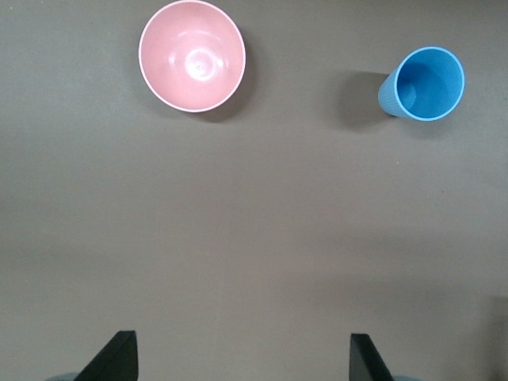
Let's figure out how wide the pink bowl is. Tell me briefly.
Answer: Just about 13.8 centimeters.
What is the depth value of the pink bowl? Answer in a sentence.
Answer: Its depth is about 49.9 centimeters.
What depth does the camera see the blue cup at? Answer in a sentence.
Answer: It's roughly 49.4 centimeters from the lens.
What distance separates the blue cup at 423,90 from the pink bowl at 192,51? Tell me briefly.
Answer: Roughly 32.3 centimeters.
